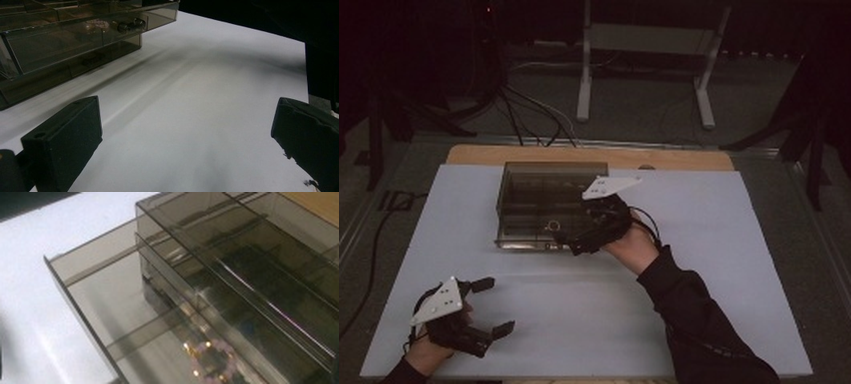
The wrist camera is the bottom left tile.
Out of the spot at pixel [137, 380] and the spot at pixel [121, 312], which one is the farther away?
That's the spot at pixel [121, 312].

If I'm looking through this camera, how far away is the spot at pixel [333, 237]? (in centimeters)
I'd estimate 28.2cm.

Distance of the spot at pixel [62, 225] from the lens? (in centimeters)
Somewhere near 40.8cm.

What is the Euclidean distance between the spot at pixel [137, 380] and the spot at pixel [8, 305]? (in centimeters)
roughly 15.1cm

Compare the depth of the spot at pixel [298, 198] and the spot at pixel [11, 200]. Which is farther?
I think the spot at pixel [11, 200].

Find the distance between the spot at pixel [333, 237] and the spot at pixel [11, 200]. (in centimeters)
Estimated: 47.3cm.

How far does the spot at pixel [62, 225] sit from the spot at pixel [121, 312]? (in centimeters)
I get 15.9cm.

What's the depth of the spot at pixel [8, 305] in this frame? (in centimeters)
I'd estimate 32.2cm.

